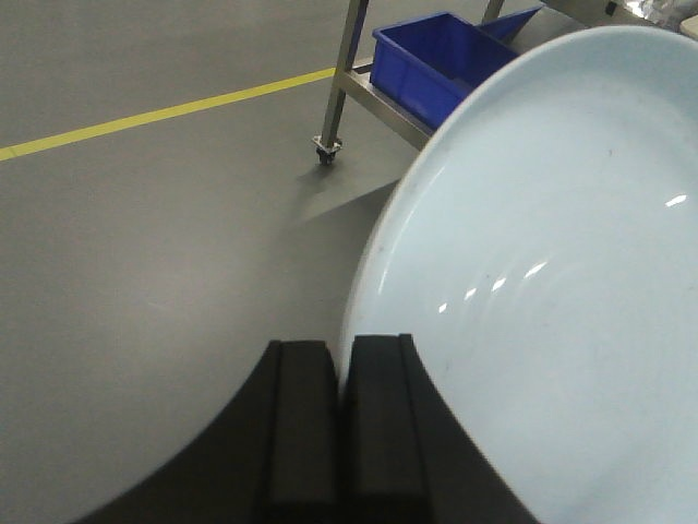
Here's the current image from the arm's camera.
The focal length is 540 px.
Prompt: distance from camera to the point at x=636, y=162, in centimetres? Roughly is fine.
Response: 17 centimetres

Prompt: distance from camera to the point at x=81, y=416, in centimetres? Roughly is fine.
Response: 110 centimetres

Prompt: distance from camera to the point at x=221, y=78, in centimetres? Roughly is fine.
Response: 211 centimetres

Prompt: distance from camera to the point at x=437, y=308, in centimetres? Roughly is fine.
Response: 14 centimetres

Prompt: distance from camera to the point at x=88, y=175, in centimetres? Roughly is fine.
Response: 157 centimetres

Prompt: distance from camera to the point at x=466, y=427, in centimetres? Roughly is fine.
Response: 15 centimetres

